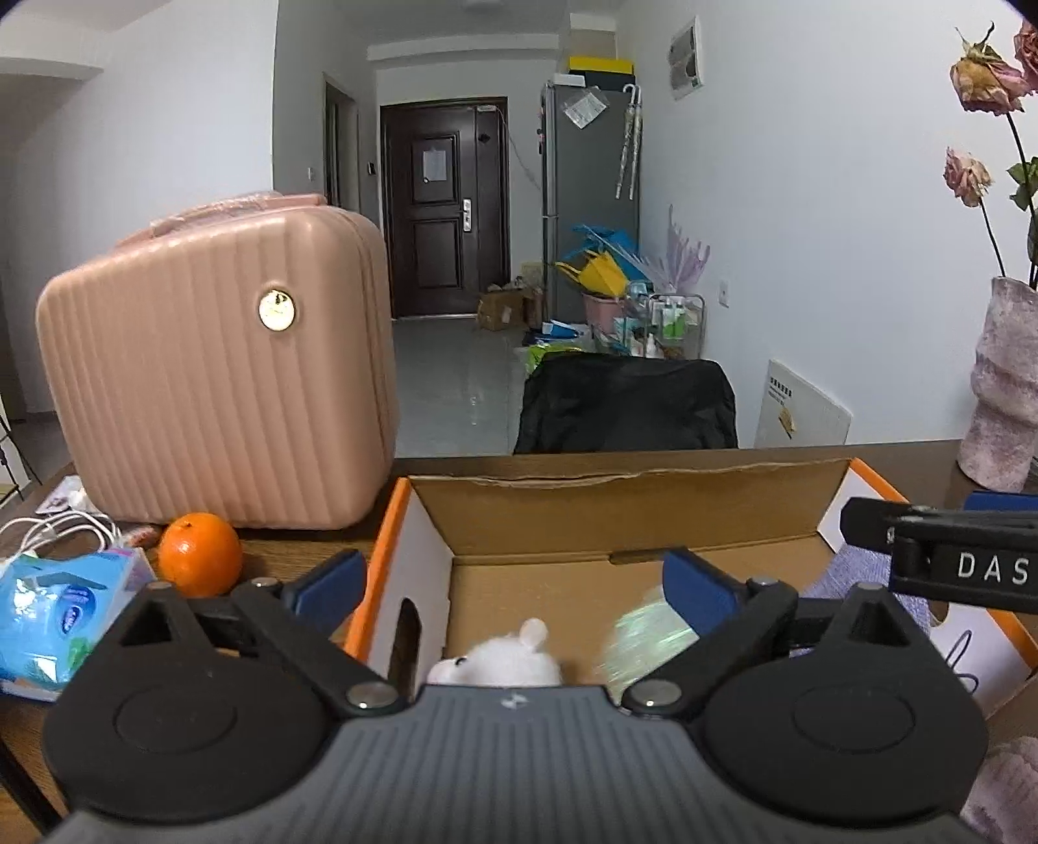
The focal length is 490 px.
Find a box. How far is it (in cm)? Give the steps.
Location: (503, 309)
Edge pixels: (477, 310), (524, 310)
Size in the image = 524 - 477 = 47 px
True size ≈ 39.3 cm
Depth = focal length × true size / size in the image = 490 × 39.3 / 47 = 409.7 cm
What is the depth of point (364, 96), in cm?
326.8
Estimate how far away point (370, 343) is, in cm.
32.0
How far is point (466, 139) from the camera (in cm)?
378.6
